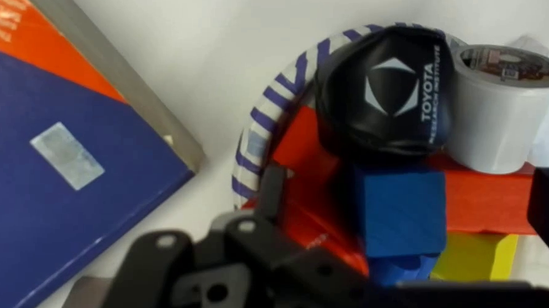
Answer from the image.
The blue block located at (403, 213) is at a depth of 16.7 cm.
Of the red block located at (485, 198) and the black ball located at (386, 93), the camera is farther from the red block.
The yellow block located at (470, 256) lies at roughly 20.7 cm from the camera.
The estimated depth of the white cylinder located at (500, 117) from the camera is 17.8 cm.
From the viewpoint of this photo, the striped bowl located at (264, 122) is 20.3 cm away.
In the comparison between the spot at pixel (175, 236) and the spot at pixel (378, 135), the closer to the camera is the spot at pixel (175, 236).
The spot at pixel (15, 122) appears at a camera distance of 18.1 cm.
